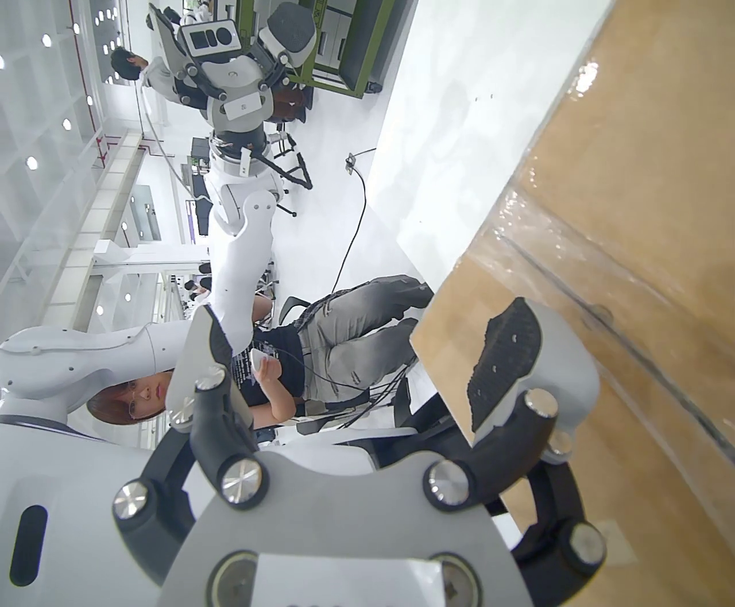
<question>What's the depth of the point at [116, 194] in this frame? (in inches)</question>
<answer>178.8 inches.</answer>
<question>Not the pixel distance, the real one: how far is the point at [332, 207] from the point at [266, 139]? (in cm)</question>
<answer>199.5 centimeters.</answer>
